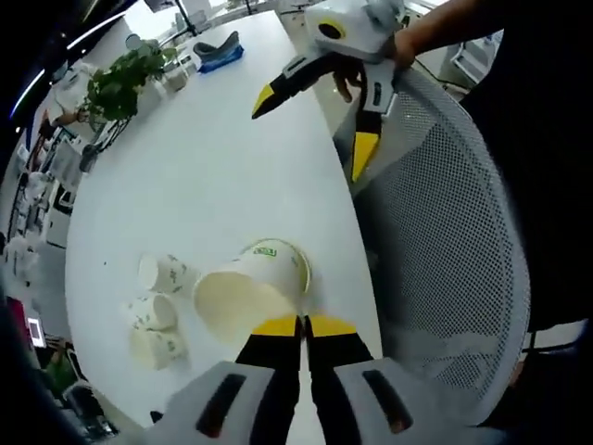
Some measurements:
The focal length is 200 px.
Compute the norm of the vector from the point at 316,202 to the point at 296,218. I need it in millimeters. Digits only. 38
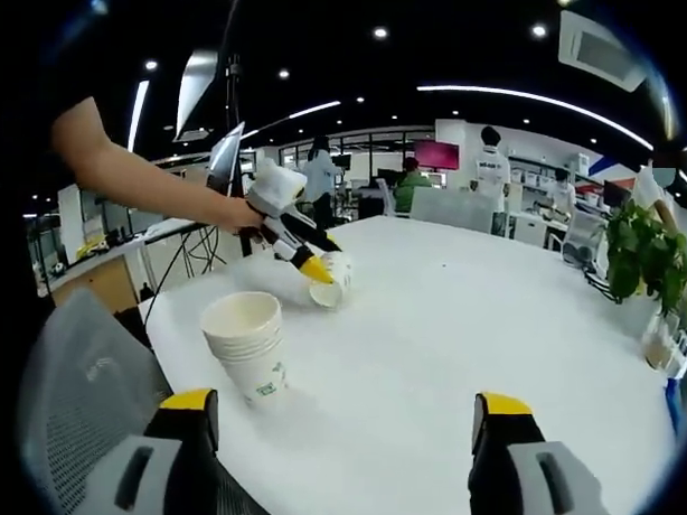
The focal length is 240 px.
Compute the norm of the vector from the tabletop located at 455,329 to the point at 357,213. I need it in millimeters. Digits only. 4529
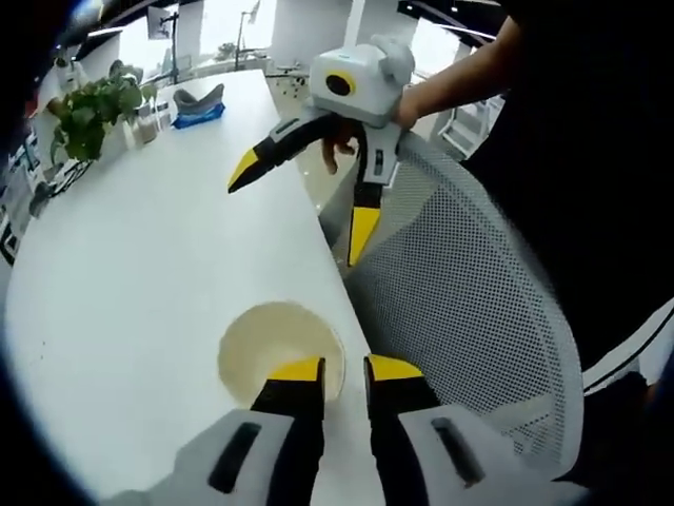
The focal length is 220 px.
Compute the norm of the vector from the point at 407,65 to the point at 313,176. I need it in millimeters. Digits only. 1856
